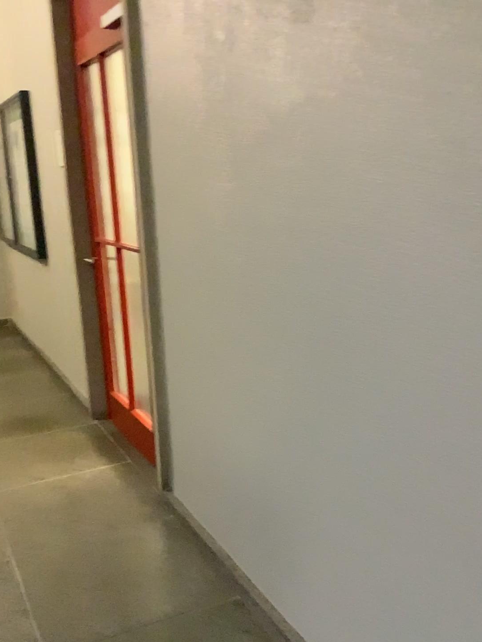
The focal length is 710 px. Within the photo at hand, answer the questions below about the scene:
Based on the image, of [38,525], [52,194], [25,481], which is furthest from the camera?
[52,194]

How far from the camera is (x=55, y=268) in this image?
4.80 metres

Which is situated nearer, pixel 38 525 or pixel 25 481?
pixel 38 525

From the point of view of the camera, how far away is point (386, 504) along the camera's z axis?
165cm

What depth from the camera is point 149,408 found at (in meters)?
3.35

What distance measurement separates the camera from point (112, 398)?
13.2 ft

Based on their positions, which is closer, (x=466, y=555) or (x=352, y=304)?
(x=466, y=555)

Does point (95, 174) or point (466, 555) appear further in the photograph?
point (95, 174)

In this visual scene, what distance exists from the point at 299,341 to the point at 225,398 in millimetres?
593

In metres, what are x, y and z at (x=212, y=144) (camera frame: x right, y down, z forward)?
(-0.09, -0.56, 2.28)

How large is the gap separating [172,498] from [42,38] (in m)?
3.15

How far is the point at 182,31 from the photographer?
2407mm

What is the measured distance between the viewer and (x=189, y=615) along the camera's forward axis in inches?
92.9

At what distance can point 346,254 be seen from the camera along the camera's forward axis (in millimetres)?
1673

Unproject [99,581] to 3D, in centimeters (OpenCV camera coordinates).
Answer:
(-52, 96, 256)

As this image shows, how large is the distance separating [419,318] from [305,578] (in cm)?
100

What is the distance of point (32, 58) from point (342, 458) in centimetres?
409

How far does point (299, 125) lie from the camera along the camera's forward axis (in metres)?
1.78

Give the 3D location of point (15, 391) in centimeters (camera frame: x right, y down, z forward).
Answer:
(-155, 49, 486)

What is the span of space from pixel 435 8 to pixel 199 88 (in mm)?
1150

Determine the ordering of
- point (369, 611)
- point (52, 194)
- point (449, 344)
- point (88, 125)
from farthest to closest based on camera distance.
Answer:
point (52, 194) > point (88, 125) > point (369, 611) > point (449, 344)

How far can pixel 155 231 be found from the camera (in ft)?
9.38

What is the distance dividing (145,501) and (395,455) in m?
1.87
